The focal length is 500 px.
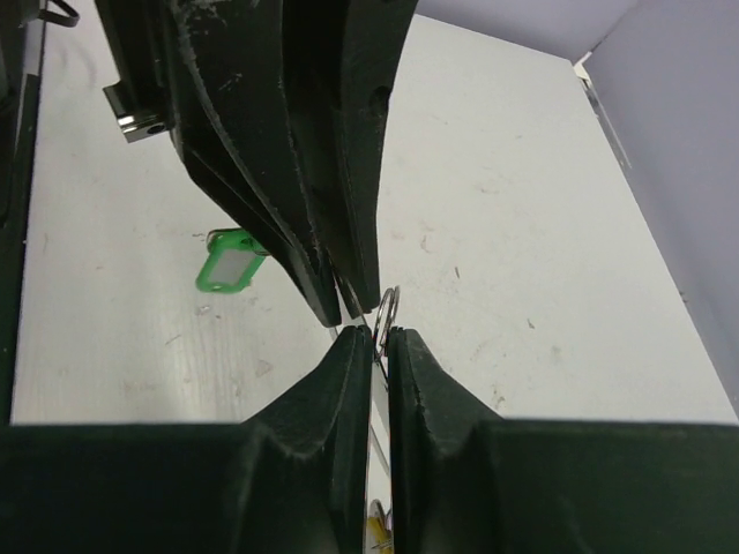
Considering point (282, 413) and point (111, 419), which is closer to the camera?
point (282, 413)

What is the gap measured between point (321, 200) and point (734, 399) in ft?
2.165

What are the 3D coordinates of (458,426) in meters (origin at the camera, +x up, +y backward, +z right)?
(-0.023, -0.075, 0.014)

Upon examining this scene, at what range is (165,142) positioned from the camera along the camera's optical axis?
1.357 feet

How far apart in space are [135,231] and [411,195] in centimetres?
25.8

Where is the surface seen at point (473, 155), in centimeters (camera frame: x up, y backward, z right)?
(14.2, -58.1, 12.2)

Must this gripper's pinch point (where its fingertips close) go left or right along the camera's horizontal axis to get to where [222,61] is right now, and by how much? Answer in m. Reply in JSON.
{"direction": "left", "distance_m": 0.033}

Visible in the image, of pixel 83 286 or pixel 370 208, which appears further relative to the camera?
pixel 83 286

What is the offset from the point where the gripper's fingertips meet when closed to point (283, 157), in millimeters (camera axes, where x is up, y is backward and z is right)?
(49, 19, -25)

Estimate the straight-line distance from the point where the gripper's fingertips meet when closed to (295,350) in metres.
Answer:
0.240

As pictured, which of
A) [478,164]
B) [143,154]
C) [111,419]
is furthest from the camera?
[478,164]

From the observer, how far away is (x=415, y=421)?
8.0 centimetres

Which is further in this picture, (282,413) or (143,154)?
(143,154)

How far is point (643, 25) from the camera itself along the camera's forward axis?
28.67 inches

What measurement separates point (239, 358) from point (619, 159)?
649 millimetres

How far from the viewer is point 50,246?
340mm

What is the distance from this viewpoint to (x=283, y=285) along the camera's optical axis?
399mm

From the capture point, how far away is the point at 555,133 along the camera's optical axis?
682 millimetres

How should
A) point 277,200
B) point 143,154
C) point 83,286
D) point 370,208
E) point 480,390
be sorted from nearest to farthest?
point 277,200 < point 370,208 < point 83,286 < point 143,154 < point 480,390

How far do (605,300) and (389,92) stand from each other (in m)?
0.509

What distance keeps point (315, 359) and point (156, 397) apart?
11.3cm

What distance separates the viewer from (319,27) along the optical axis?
0.392 feet

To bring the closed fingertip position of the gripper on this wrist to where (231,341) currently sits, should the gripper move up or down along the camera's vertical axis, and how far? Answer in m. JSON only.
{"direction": "down", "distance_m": 0.028}

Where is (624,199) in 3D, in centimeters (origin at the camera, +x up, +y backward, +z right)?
(10.9, -68.1, 35.5)

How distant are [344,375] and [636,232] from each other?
669 mm

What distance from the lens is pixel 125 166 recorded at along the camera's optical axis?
389 millimetres

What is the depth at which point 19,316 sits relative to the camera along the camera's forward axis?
31.4cm
